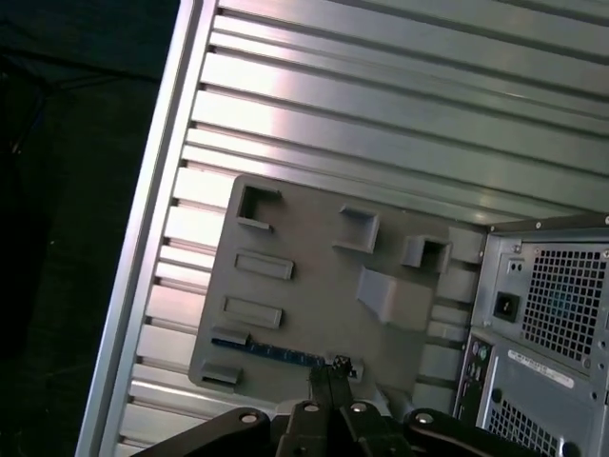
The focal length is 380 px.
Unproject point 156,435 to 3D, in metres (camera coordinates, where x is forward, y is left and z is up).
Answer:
(0.365, 0.143, -0.198)

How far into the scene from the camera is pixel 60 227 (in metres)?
1.148

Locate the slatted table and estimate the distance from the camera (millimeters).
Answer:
[381, 114], 380 millimeters

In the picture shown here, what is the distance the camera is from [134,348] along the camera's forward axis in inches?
14.54

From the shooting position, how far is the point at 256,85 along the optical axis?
1.246 feet

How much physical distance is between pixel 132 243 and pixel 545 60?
0.459 m

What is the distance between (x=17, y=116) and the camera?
1145 millimetres

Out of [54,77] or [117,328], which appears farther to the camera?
[54,77]

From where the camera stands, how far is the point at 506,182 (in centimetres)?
38.1

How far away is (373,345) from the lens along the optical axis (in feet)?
1.206

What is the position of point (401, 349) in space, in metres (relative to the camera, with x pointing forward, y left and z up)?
(0.369, -0.096, -0.114)

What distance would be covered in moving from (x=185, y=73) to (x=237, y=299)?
234 mm

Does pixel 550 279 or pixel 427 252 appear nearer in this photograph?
pixel 550 279

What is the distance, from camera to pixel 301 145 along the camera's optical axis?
37.9 centimetres

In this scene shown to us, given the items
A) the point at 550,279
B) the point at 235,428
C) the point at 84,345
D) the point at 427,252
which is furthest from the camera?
the point at 84,345

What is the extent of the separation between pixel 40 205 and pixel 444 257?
1.250 metres

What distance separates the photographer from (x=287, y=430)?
0.105m

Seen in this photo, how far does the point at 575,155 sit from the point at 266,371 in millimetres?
380
